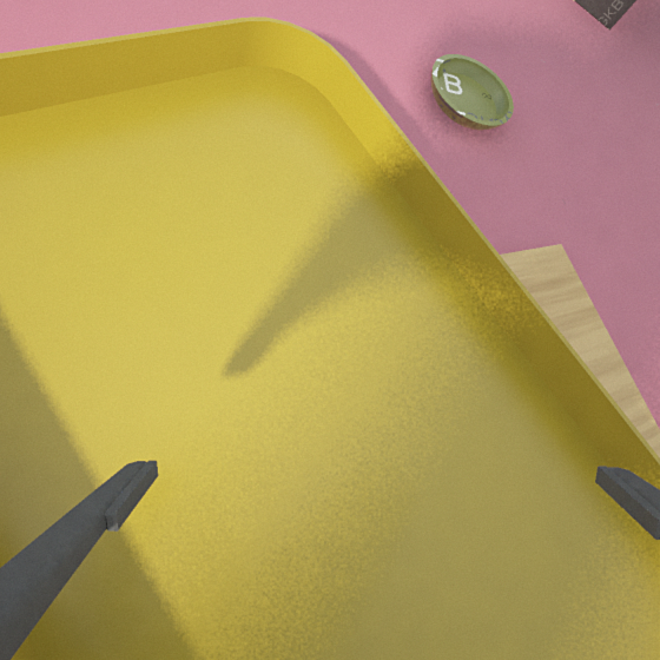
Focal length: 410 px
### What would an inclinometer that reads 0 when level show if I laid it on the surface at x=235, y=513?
0°

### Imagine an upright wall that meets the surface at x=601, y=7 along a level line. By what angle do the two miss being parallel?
0°

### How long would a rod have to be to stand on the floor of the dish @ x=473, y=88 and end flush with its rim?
0.7 centimeters

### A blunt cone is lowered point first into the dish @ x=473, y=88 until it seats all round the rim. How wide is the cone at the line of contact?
4.7 centimeters

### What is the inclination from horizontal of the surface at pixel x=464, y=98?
0°

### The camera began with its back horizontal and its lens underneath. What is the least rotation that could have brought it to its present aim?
27°

